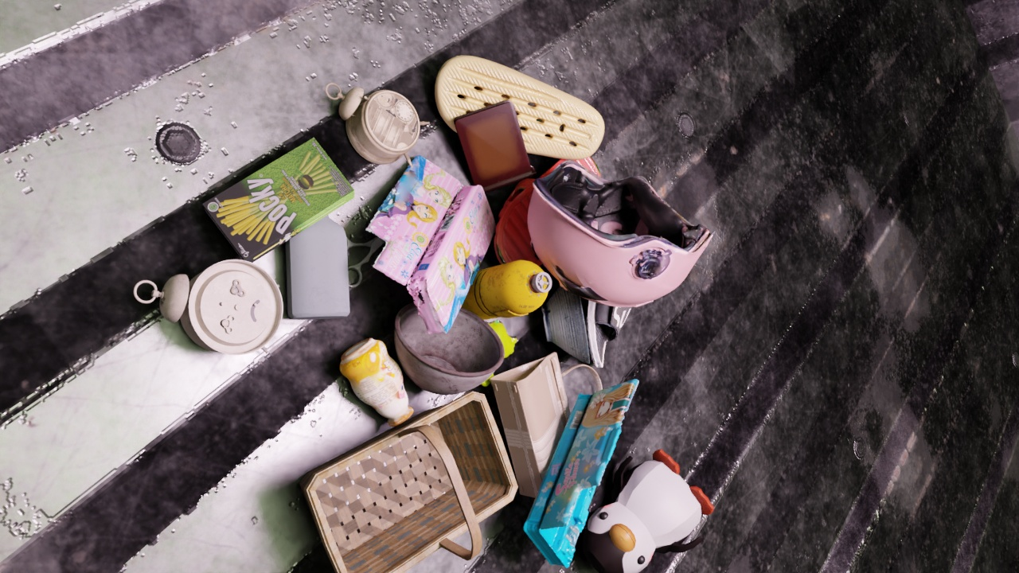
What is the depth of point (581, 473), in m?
0.935
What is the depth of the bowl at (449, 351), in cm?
93.4
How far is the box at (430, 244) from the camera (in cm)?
93.6
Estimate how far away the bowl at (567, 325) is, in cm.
107.5
